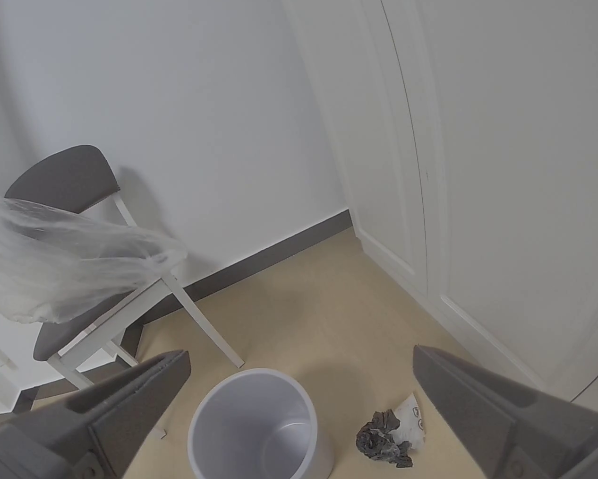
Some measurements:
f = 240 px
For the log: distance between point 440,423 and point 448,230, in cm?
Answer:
about 41.3 cm
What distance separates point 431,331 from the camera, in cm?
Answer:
about 59.5 cm
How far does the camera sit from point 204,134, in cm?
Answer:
about 79.9 cm
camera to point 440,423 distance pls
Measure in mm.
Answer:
about 405 mm
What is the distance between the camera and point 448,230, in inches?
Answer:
about 15.9 in
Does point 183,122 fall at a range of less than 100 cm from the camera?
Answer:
yes
